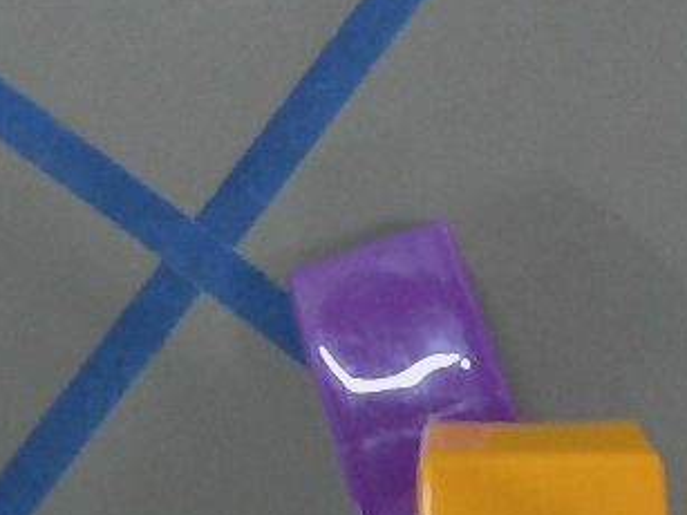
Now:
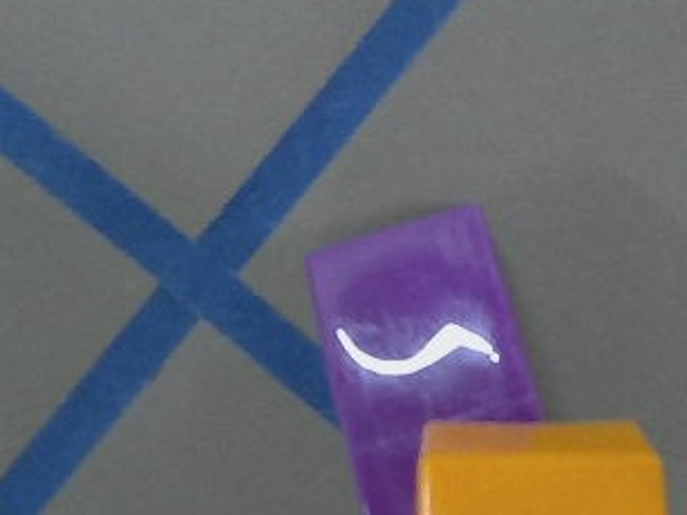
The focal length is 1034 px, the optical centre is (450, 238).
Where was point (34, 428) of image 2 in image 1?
[47, 402]
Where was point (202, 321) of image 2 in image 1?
[203, 293]
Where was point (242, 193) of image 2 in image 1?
[236, 172]
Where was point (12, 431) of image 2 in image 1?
[26, 405]
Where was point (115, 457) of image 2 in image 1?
[125, 426]
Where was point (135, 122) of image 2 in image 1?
[132, 109]
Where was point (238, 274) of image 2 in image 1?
[235, 248]
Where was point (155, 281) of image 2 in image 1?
[157, 257]
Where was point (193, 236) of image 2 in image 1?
[191, 214]
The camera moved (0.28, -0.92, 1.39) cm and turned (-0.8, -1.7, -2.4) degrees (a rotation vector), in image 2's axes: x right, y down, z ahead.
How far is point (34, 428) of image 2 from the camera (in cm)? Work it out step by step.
Match in image 1: (47, 402)
Lens distortion: small
Without the rotation = (47, 402) rotated by (0.8, 1.7, 2.4) degrees = (77, 369)
Shift in y = 369 − 428 = -59 px
Pixels from centre = 369 − 238 = 131 px
Depth = (focal length × move down − pixels from centre × move ahead) ÷ shift = (1034 × (-0.92) − 131 × 1.39) ÷ (-59) = (-951.28 − 182.09) ÷ (-59) = -1133.37 ÷ (-59) = 19.2 cm
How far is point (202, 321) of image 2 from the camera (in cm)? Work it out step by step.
Match in image 1: (203, 293)
Lens distortion: small
Without the rotation = (203, 293) rotated by (0.8, 1.7, 2.4) degrees = (234, 269)
Shift in y = 269 − 321 = -52 px
Pixels from centre = 269 − 238 = 31 px
Depth = (focal length × move down − pixels from centre × move ahead) ÷ shift = (1034 × (-0.92) − 31 × 1.39) ÷ (-52) = (-951.28 − 43.09) ÷ (-52) = -994.37 ÷ (-52) = 19.1 cm
